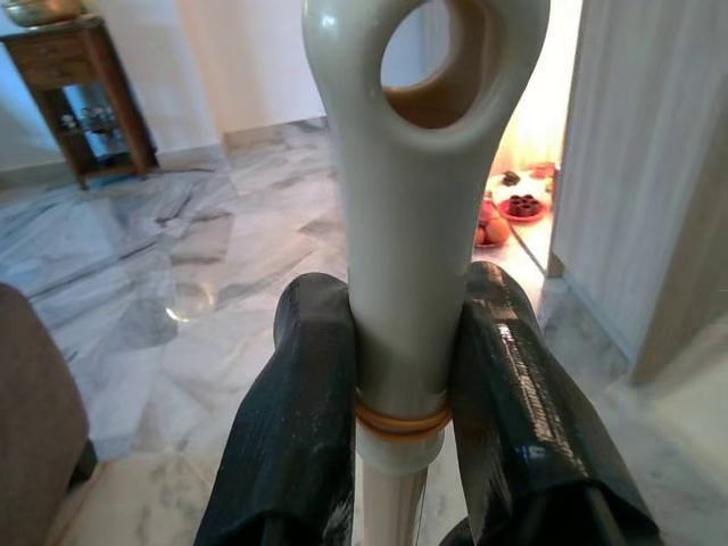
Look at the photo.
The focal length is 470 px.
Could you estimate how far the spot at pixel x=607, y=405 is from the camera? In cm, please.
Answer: Somewhere near 92.9 centimetres.
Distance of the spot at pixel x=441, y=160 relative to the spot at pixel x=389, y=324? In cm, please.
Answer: roughly 2.9 centimetres
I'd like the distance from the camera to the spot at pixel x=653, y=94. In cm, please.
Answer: It's about 76.1 centimetres away.
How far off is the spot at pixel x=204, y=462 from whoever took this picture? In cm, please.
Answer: The depth is 94.9 centimetres.
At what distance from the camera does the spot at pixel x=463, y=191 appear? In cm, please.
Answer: It's about 6.6 centimetres away.
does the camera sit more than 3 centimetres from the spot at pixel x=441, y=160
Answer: Yes
